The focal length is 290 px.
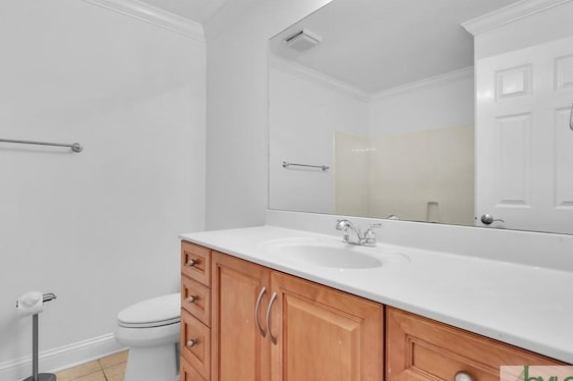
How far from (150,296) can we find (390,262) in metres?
1.81

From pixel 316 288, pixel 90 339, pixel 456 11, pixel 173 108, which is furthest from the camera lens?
pixel 173 108

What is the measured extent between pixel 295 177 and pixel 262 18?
1.04 metres

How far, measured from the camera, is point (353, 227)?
1233 millimetres

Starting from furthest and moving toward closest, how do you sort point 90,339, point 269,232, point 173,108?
1. point 173,108
2. point 90,339
3. point 269,232

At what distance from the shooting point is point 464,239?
1001mm

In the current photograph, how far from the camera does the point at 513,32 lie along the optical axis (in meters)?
0.93

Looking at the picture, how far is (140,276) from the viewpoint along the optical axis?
6.67ft

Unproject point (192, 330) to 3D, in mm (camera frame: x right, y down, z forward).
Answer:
(-418, 623, 1289)

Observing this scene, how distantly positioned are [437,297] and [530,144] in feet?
1.99

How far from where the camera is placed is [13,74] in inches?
63.2

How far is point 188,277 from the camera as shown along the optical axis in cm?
133

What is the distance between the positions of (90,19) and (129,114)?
0.61 m

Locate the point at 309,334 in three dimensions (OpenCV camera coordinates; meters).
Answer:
(0.06, 0.38, 0.78)

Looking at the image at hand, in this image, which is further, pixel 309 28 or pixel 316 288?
pixel 309 28

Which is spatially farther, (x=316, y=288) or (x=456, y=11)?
(x=456, y=11)

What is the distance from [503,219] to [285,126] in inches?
45.5

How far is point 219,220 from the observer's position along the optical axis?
2194 millimetres

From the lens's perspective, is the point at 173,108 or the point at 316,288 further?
the point at 173,108

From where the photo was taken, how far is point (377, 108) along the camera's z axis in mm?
1323

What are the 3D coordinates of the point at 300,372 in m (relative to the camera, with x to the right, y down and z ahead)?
(0.04, 0.50, 0.80)

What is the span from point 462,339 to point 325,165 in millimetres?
1117

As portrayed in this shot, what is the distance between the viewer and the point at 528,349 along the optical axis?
1.49ft
